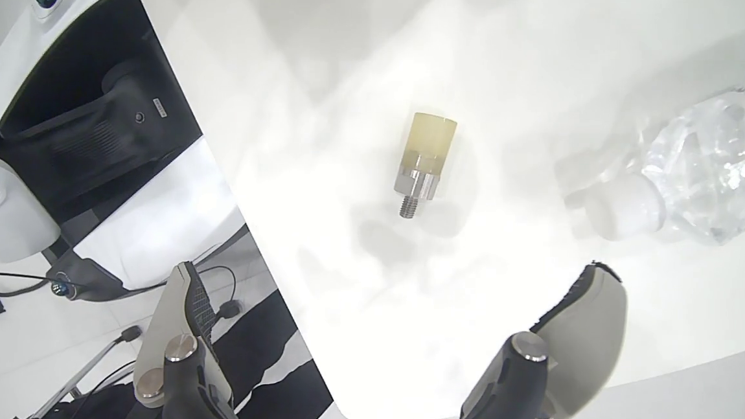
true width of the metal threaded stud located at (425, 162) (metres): 0.026
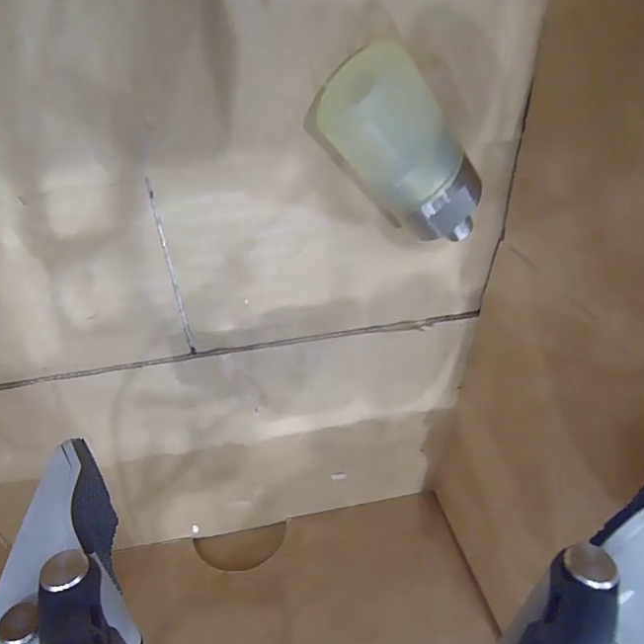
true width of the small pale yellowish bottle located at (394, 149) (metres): 0.031
